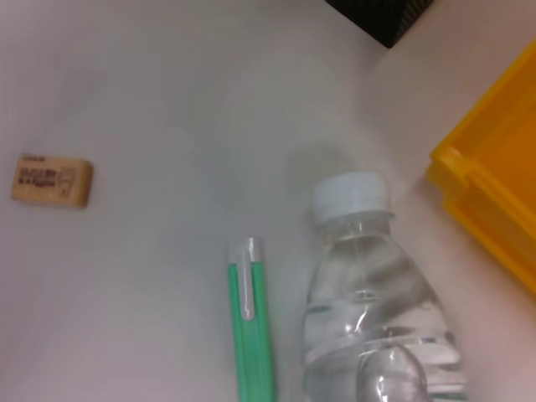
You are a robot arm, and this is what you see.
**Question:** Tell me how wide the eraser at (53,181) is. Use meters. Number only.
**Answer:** 0.023

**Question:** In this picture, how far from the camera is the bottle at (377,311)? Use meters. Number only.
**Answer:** 0.200

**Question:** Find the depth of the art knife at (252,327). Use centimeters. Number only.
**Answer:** 21.8

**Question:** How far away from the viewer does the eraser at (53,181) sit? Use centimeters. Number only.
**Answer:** 23.6

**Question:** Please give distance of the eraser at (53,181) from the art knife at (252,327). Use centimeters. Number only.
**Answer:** 11.4

